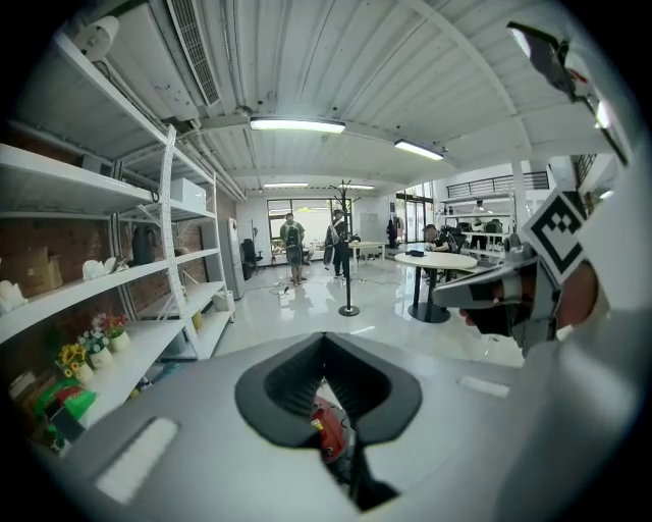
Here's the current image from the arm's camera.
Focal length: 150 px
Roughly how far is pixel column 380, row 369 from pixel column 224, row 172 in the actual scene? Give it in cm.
373.1

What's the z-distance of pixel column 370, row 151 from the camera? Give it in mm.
2926

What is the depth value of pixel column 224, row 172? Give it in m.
2.562

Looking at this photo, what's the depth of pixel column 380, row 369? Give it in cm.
6.0

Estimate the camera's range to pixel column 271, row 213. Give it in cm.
514.6

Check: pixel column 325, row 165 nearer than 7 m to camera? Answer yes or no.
yes

